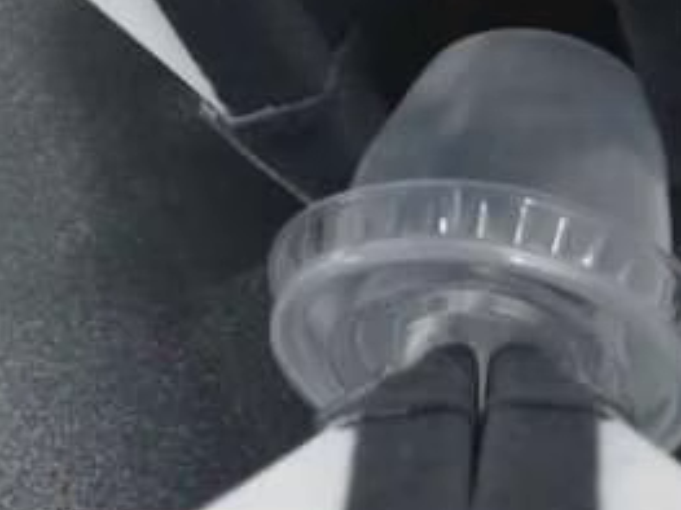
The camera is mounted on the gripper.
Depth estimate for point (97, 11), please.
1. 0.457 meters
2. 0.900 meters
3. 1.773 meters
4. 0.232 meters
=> 4
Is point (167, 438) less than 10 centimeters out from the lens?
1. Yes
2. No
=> 2
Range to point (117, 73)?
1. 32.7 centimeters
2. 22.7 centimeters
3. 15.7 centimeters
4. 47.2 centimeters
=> 2
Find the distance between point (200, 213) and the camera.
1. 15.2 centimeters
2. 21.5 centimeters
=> 2
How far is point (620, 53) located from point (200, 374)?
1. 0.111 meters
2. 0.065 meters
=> 2
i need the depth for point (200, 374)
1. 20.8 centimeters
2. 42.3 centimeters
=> 1
